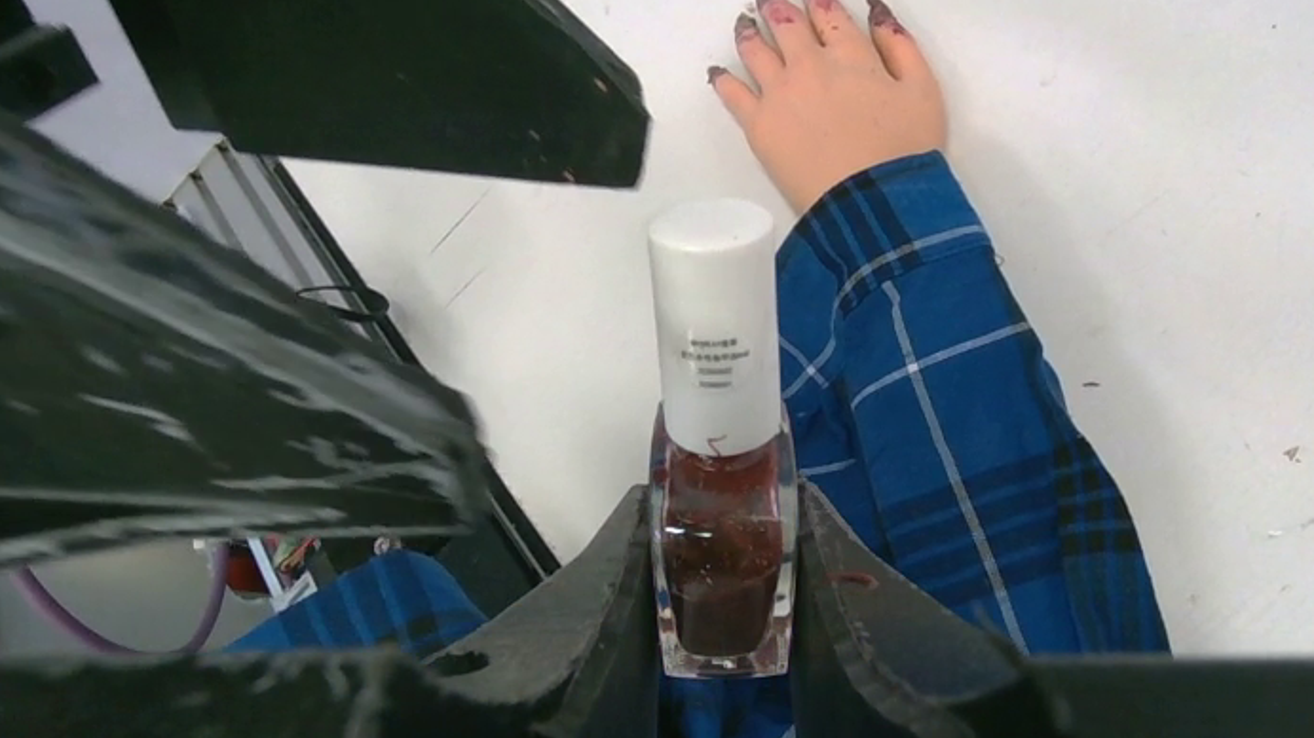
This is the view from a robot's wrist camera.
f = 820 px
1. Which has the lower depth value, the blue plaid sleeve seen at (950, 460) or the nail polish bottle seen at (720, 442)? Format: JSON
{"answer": "nail polish bottle"}
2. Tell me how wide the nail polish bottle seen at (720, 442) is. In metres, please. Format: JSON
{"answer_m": 0.019}
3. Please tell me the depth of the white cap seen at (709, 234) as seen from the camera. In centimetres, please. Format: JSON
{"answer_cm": 9.4}
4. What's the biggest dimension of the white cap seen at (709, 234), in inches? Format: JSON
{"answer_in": 1.3}
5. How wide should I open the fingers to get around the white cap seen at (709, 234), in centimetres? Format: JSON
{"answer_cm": 1.4}
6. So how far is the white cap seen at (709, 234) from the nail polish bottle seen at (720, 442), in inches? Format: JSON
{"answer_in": 1.1}
